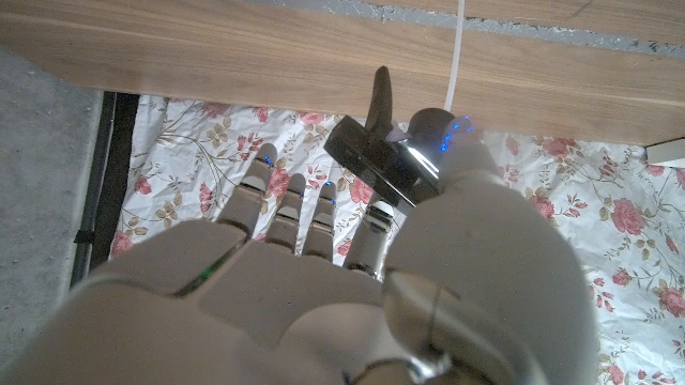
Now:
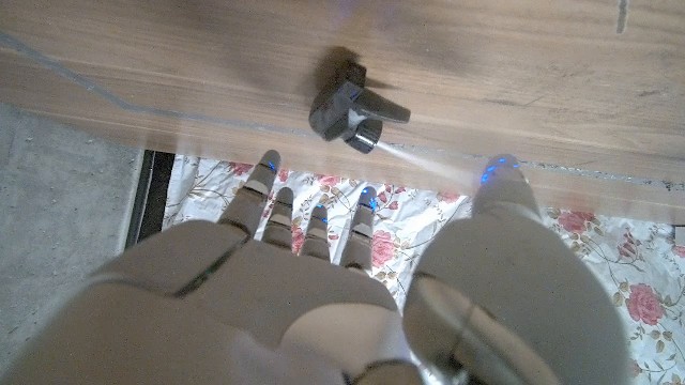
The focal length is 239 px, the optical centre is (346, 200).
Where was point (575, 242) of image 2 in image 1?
[560, 165]
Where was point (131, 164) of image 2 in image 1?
[86, 113]
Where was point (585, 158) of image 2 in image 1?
out of view
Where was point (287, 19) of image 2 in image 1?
out of view
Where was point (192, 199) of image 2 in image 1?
[161, 145]
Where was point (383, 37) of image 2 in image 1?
out of view
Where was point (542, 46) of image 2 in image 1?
out of view
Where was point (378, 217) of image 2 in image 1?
hidden
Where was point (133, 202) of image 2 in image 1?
[92, 157]
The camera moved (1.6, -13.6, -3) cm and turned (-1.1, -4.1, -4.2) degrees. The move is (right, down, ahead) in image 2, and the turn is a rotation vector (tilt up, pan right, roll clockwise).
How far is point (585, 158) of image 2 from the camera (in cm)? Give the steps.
Match in image 1: out of view, so can't triangulate
Estimated depth ≈ 25.4 cm
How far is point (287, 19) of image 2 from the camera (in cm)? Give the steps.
Match in image 1: out of view, so can't triangulate
Estimated depth ≈ 12.7 cm
